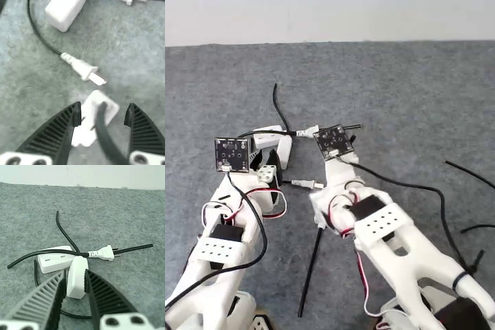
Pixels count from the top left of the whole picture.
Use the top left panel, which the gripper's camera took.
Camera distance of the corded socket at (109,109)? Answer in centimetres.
16.1 cm

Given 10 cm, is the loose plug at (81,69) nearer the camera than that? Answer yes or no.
no

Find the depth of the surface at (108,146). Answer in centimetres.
8.2 cm

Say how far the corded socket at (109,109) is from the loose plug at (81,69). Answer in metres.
0.052 m

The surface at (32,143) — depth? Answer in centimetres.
8.5 cm

